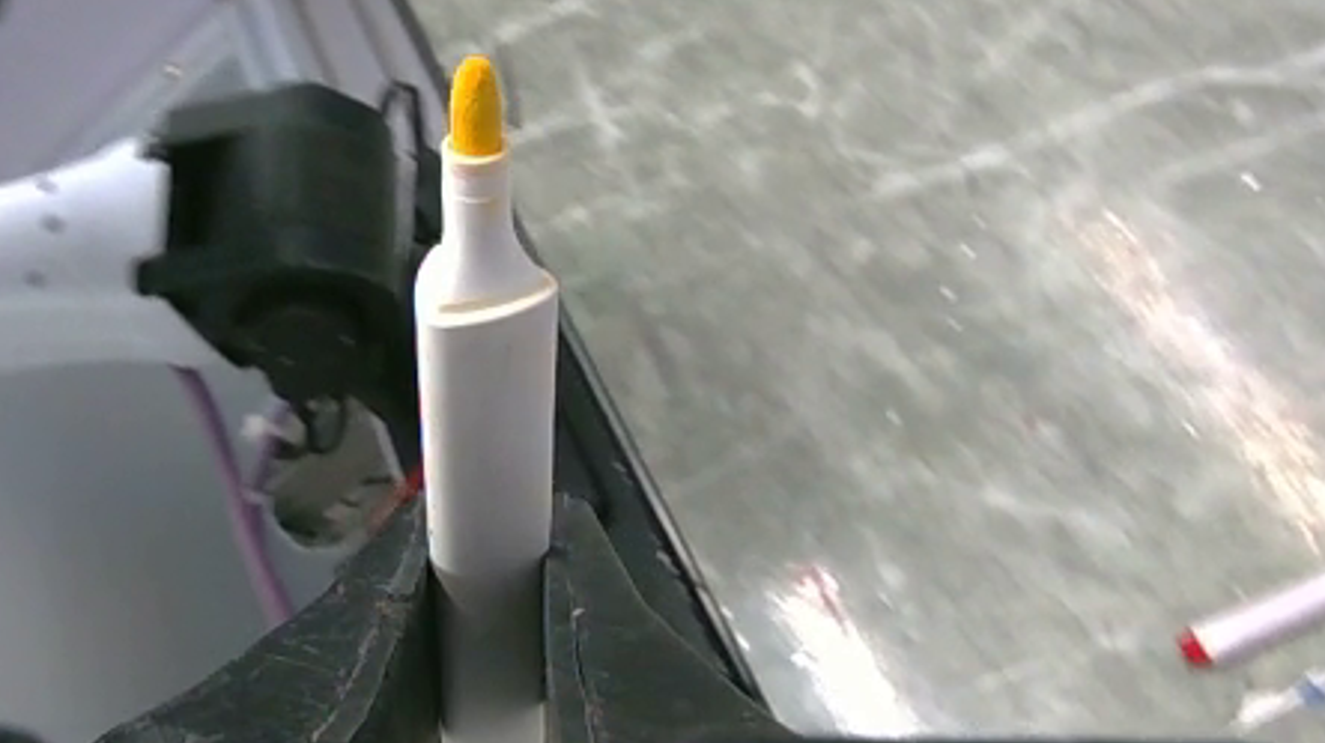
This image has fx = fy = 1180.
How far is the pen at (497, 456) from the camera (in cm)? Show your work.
Real size: about 1.3 cm
Endpoints: (422, 456), (553, 456)
Apparent size = 553 - 422 = 131 px
Depth = focal length * real size / apparent size = 1180 * 1.3 / 131 = 11.7 cm
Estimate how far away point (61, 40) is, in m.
0.632
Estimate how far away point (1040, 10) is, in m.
0.395
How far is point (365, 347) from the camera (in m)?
0.377
